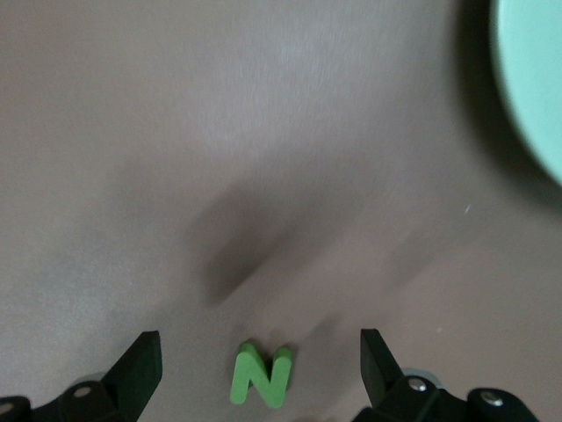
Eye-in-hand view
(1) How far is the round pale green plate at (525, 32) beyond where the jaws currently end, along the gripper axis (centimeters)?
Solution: 0.8 centimeters
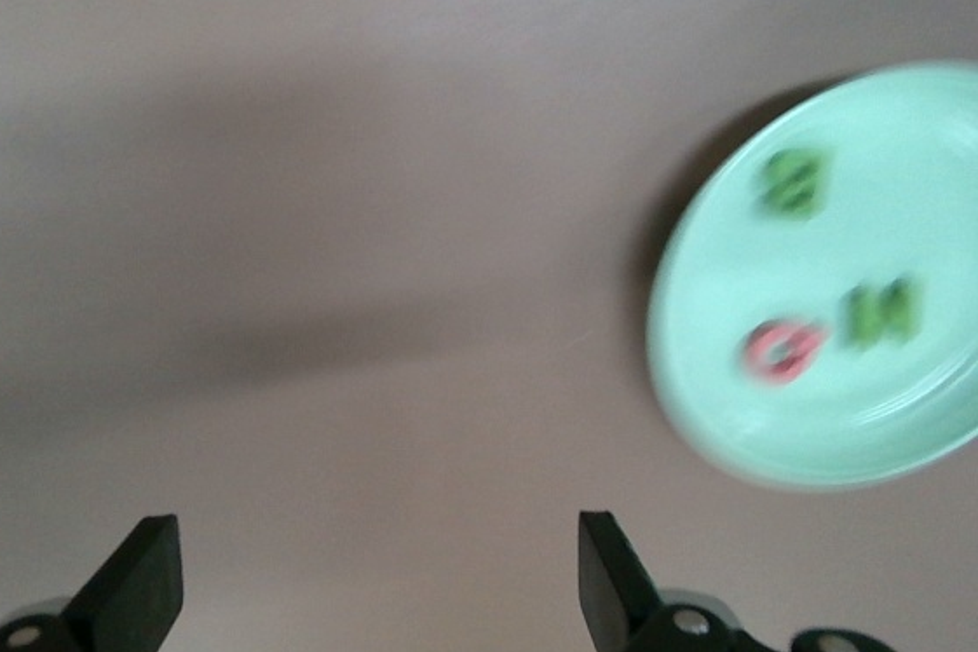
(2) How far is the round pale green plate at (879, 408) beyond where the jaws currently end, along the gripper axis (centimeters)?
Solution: 16.9 centimeters
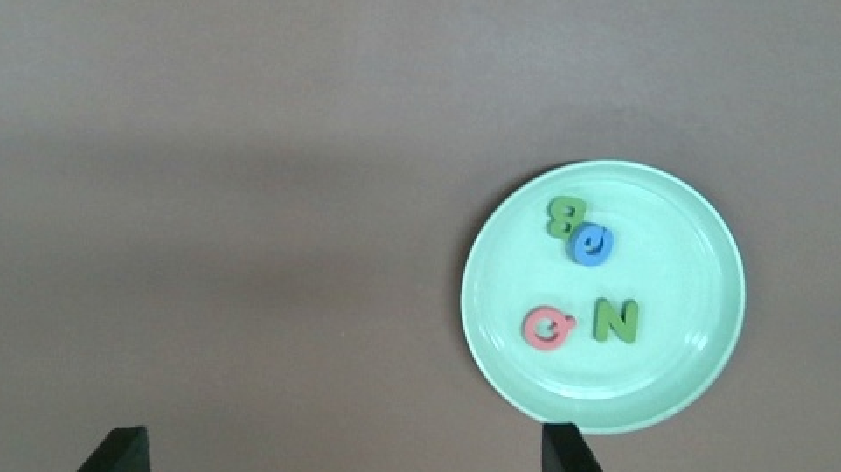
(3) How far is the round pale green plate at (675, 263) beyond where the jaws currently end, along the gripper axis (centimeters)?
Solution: 32.2 centimeters
